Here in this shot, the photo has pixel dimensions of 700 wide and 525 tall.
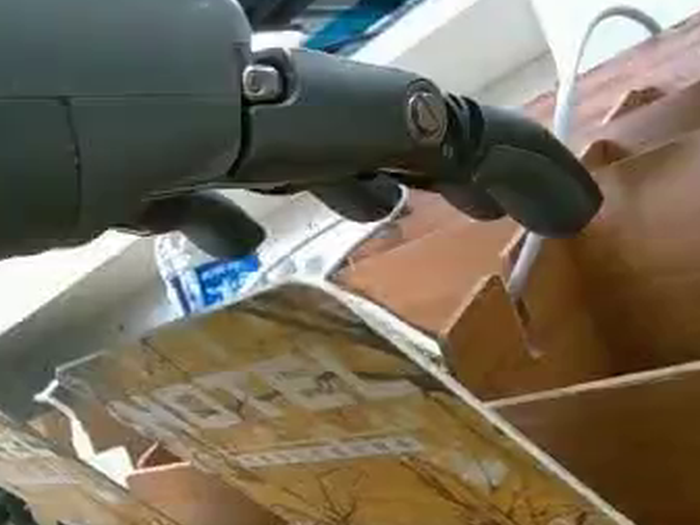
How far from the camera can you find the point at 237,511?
19.4 centimetres

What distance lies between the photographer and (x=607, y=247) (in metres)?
0.190

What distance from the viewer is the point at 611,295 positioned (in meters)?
0.193

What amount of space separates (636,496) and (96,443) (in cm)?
43.7

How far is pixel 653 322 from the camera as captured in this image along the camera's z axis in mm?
188

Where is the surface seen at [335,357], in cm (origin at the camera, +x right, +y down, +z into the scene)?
(-0.1, 0.8, 7.5)

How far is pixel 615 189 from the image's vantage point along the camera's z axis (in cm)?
18.5

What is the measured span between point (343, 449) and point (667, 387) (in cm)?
4.2

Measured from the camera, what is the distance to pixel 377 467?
92mm

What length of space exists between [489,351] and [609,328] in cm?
3.4

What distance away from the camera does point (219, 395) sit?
0.092 m

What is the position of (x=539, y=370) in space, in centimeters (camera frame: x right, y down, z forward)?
(4.0, 2.3, 18.6)

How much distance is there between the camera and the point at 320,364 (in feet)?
0.253

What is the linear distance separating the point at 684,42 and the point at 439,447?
0.171 metres

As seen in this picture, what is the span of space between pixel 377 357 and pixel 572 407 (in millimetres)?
56

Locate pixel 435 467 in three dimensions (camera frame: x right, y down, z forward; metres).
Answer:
(0.008, 0.020, 0.087)

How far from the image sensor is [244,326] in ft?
0.252
